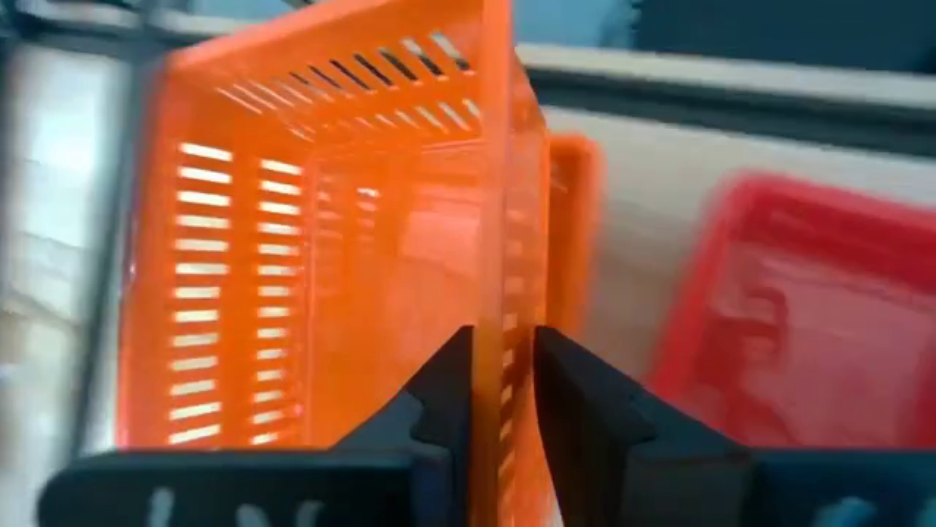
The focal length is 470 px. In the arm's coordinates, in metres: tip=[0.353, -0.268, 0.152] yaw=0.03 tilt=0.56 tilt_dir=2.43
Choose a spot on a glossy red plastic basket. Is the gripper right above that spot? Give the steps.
Glossy red plastic basket: at (797, 356)
Spot straight below the gripper: (596, 303)
Error right in the picture ≈ 0.079 m
Error up in the picture ≈ -0.019 m
Picture right, in the arm's axes = (cos(yaw), sin(yaw)) = (cos(0.03), sin(0.03)) = (1.000, 0.030)
Picture up, in the arm's axes = (-sin(yaw), cos(yaw)) = (-0.030, 1.000)
Move = error right × picture right + error up × picture up = 0.079 × (1.000, 0.030) + (-0.019) × (-0.030, 1.000) = (0.080, -0.017) m
Target = tip + move = (0.353, -0.268) + (0.080, -0.017) = (0.433, -0.285) m
Distance to move = √(0.080² + (-0.017)²) = 0.082 m
Lined up (within 0.02 m)? 0.082 ≥ 0.02, so no
